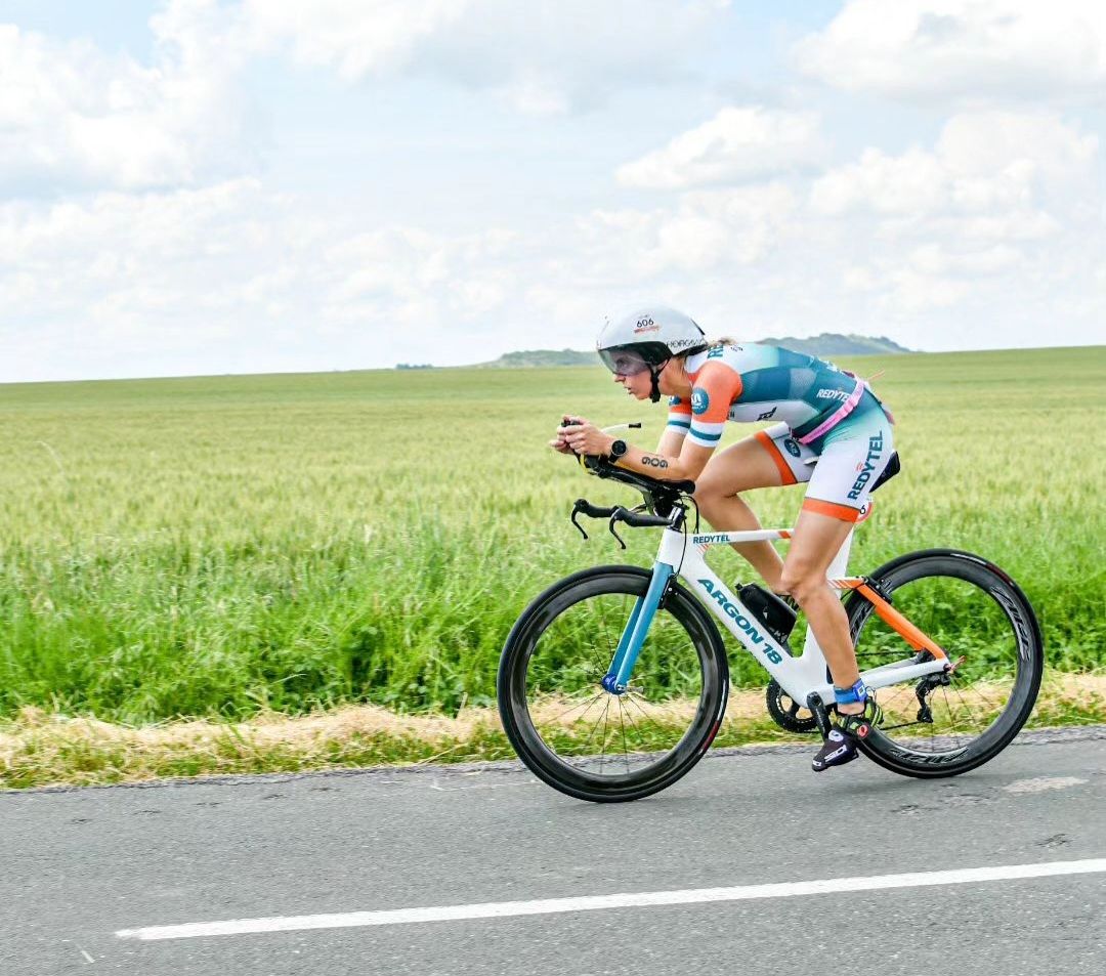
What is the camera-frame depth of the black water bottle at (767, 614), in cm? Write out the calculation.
Edge pixels: (736, 587), (788, 646)
Actual size parallel to the image plane ≈ 31.2 cm
Size in the image = √((788 - 736)² + (646 - 587)²) = 79 px
Focal length ≈ 1270 px
Distance = focal length · actual size / size in the image = 1270 · 31.2 / 79 = 501.6 cm
